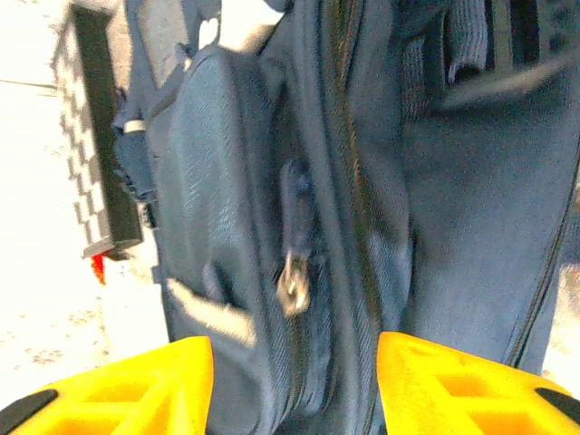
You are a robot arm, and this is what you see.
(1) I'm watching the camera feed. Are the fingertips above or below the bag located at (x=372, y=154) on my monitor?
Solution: below
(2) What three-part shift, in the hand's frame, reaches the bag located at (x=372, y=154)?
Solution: 3.0cm right, 3.6cm up, 6.4cm forward
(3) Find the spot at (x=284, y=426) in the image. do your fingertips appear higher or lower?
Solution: higher
